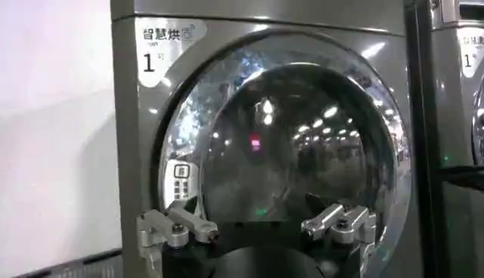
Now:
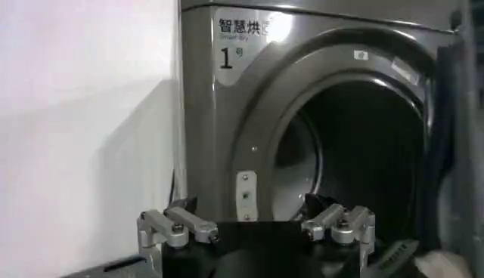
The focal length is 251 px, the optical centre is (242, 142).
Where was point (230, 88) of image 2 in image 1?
[152, 89]
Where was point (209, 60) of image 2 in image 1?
[133, 65]
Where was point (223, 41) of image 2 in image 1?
[146, 48]
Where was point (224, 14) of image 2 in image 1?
[146, 24]
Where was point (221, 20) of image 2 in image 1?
[143, 28]
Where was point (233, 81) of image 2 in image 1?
[155, 82]
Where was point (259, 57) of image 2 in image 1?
[179, 61]
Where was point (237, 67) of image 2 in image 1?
[159, 70]
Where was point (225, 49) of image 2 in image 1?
[148, 55]
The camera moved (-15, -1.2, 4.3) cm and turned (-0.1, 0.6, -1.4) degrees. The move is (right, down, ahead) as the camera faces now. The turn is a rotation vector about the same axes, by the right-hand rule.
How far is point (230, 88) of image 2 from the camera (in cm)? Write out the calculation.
Same point in image 1: (152, 89)
Lens distortion: small
With the camera's turn undone = (152, 89) rotated by (0.1, -0.6, 1.4) degrees = (150, 86)
Shift in x = 150 - 230 = -80 px
Pixels from centre = 150 - 242 = -92 px
Depth = (focal length * move right - pixels from centre * move ahead) / shift = (251 * (-15) - (-92) * 4.3) / (-80) = (-3765 - (-395.6)) / (-80) = -3369.4 / (-80) = 42.1 cm
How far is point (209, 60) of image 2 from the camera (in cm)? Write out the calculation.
Same point in image 1: (133, 65)
Lens distortion: small
With the camera's turn undone = (133, 65) rotated by (0.1, -0.6, 1.4) degrees = (132, 61)
Shift in x = 132 - 209 = -77 px
Pixels from centre = 132 - 242 = -110 px
Depth = (focal length * move right - pixels from centre * move ahead) / shift = (251 * (-15) - (-110) * 4.3) / (-77) = (-3765 - (-473)) / (-77) = -3292 / (-77) = 42.8 cm
